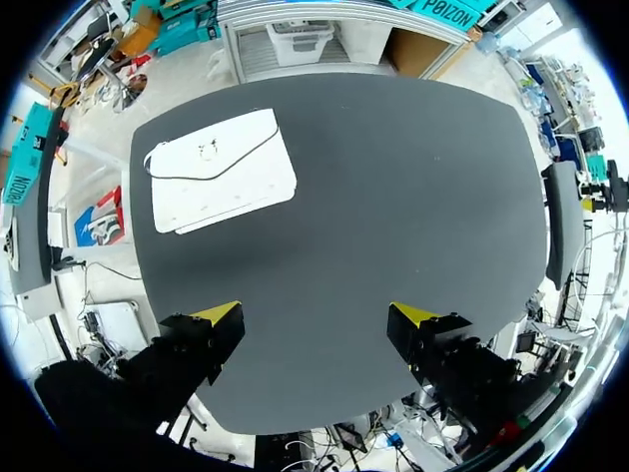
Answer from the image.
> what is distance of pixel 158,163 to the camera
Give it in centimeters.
22.1
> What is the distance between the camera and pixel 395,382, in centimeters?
33.9
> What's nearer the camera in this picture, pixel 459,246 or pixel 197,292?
pixel 197,292
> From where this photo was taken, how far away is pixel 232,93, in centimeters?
29.0
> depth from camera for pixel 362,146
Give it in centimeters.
31.9
